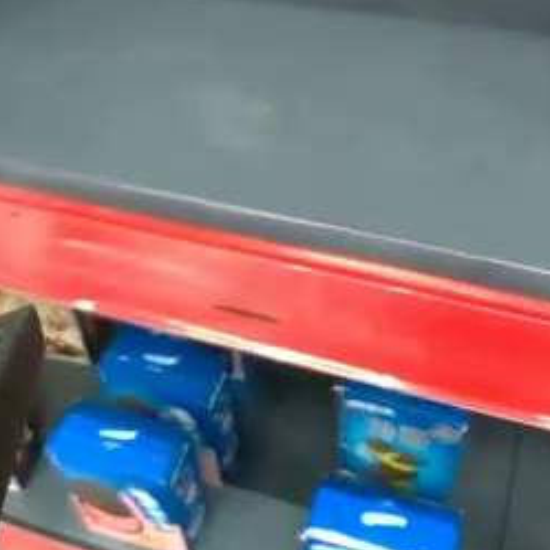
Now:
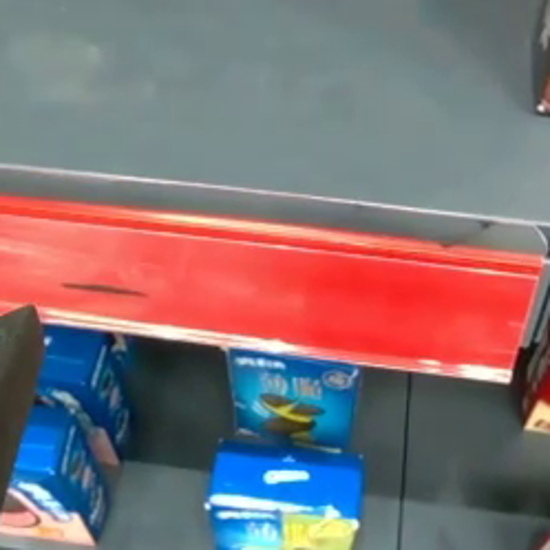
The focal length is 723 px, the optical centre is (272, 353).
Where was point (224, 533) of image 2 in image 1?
out of view
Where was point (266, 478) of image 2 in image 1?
[363, 518]
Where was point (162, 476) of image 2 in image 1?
[263, 503]
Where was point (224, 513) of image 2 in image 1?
[318, 547]
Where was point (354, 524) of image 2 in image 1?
out of view
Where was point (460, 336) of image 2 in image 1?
out of view
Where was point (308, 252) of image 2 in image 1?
[436, 300]
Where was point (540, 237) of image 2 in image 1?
out of view
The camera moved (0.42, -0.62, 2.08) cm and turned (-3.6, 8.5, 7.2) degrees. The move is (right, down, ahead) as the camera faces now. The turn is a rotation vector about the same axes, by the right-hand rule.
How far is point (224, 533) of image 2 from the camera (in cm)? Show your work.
Same point in image 1: out of view, so can't triangulate
Depth ~ 53.0 cm
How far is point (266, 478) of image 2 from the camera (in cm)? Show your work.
Same point in image 1: (363, 518)
Lens distortion: small
With the camera's turn undone = (363, 518) rotated by (3.6, -8.5, -7.2) degrees = (272, 464)
Disparity in y = 464 - 478 = -14 px
Pixels from centre = 464 - 353 = 111 px
Depth = (focal length * move down - pixels from centre * move ahead) / disparity = (723 * (-0.62) - 111 * 2.08) / (-14) = (-448.26 - 230.88) / (-14) = -679.14 / (-14) = 48.5 cm
